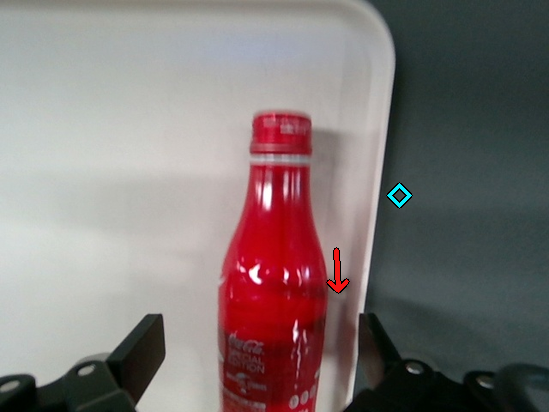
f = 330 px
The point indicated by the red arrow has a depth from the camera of 7 inches.
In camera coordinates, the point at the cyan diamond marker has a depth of 7 inches.
